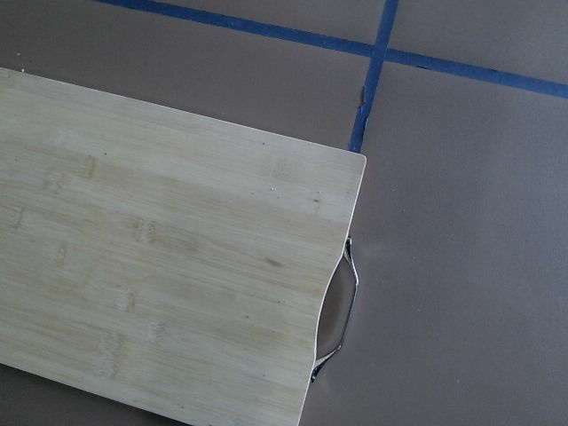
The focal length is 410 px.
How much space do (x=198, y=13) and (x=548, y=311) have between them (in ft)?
1.237

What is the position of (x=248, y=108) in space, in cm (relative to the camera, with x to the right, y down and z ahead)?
(-3.1, -8.7, 34.5)

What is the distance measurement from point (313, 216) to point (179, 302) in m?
0.129

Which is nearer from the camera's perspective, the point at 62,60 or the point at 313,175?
the point at 313,175

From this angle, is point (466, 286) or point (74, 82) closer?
point (466, 286)

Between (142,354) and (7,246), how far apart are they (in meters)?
0.150

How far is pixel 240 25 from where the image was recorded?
34.9cm

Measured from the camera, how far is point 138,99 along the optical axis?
1.135ft

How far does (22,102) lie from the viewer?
13.88 inches

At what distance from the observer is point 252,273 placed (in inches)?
13.02

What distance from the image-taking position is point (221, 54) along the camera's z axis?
1.145 feet

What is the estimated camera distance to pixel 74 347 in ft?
1.123

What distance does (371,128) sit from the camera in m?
0.336

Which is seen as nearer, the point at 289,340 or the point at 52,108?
the point at 289,340

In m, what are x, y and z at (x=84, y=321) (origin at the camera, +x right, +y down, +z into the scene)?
(-0.167, 0.092, 0.342)

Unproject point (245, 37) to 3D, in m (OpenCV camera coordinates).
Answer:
(-0.034, -0.147, 0.348)

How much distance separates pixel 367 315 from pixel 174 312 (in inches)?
6.19

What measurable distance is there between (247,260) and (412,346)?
149 mm

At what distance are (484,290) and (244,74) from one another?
0.264 m

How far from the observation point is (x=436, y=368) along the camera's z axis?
32.7cm

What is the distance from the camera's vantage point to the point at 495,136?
0.328 m
